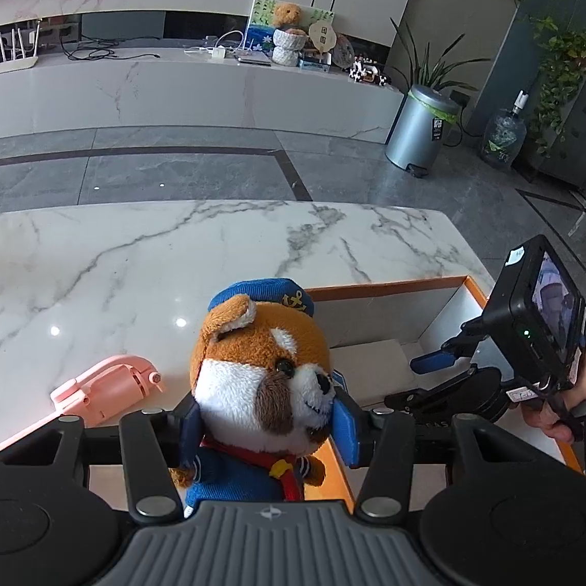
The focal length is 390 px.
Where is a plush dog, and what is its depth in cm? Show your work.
Pixel: (258, 371)
Opposite edges: (192, 389), (331, 407)
Apparent size = √((331 − 192)² + (407 − 389)²) = 140 px
Real size ≈ 4.8 cm
Depth = focal length × real size / apparent size = 390 × 4.8 / 140 = 13.4 cm
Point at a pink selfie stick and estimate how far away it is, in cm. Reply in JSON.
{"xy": [121, 381], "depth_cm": 29.7}
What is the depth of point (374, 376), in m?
0.352
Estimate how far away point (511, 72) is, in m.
1.721
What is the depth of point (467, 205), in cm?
160.3
